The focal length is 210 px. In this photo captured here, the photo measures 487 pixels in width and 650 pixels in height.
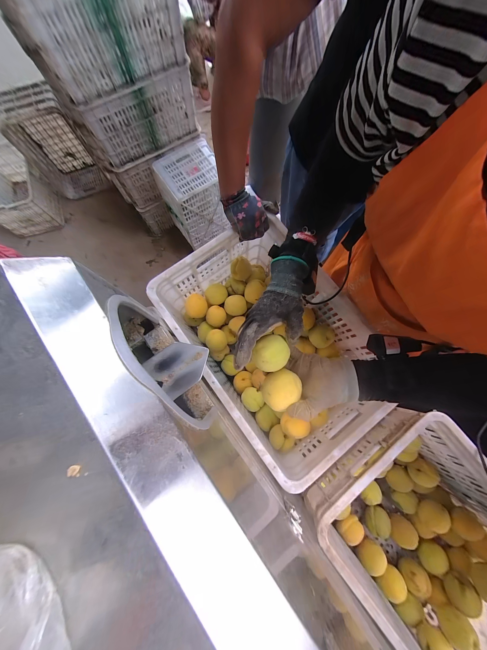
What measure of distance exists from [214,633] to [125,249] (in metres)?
1.963

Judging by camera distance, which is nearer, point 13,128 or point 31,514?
point 31,514

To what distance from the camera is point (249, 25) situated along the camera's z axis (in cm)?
33.3

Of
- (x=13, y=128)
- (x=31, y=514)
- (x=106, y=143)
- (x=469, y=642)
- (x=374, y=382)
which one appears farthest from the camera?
(x=13, y=128)

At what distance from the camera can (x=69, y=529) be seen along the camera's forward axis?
0.141 metres

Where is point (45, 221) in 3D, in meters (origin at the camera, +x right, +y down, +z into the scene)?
(-1.465, -0.769, 1.581)

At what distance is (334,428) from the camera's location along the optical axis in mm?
493

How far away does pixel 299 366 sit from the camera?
38.1 cm

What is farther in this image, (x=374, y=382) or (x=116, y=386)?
(x=374, y=382)

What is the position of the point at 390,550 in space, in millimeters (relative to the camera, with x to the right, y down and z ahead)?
(418, 643, 609)

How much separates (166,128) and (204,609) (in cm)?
166.6

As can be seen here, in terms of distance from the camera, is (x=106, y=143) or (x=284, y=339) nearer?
(x=284, y=339)

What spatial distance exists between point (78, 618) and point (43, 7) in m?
1.377

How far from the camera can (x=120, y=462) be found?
150 mm

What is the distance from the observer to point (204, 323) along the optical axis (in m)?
0.680

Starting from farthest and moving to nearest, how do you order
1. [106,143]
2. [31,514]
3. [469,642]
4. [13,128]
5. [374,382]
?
[13,128] → [106,143] → [469,642] → [374,382] → [31,514]

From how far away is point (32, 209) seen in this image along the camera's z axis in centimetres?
147.5

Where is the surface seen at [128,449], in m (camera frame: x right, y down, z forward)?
(-0.085, 0.091, 0.157)

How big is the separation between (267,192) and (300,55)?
904 mm

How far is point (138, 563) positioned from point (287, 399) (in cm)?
24.5

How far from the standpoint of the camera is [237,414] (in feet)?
1.421

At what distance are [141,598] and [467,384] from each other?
16.33 inches

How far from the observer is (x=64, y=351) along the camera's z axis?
0.172 metres
